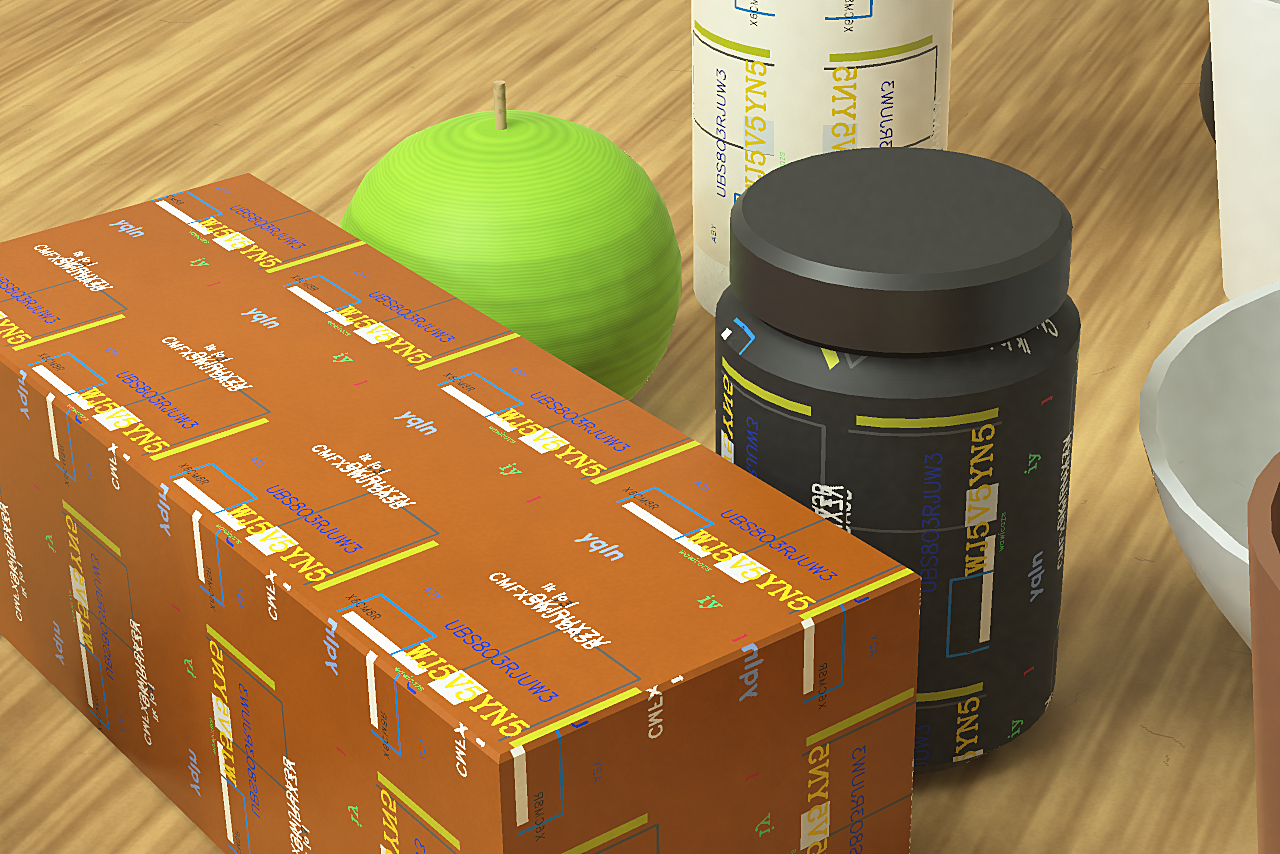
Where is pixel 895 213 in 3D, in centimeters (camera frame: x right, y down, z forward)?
(4.3, -3.6, 43.7)

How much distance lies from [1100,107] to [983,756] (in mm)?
323

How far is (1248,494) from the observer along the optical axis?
0.503 meters

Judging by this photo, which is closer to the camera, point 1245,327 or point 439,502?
point 439,502

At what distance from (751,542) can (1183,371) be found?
0.420 ft

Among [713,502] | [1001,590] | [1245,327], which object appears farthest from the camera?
[1245,327]

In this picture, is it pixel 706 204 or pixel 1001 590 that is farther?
pixel 706 204

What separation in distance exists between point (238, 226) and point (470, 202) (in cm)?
5.0

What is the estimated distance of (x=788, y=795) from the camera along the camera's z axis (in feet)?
1.291

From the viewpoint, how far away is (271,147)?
0.729 metres

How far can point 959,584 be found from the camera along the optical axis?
440mm

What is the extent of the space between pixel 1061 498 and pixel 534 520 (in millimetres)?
99

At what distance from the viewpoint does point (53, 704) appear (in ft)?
1.601

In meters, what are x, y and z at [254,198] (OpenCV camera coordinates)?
(-0.077, -0.046, 0.522)

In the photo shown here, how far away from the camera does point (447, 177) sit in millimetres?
539

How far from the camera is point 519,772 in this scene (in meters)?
0.356

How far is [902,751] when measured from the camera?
1.335 feet
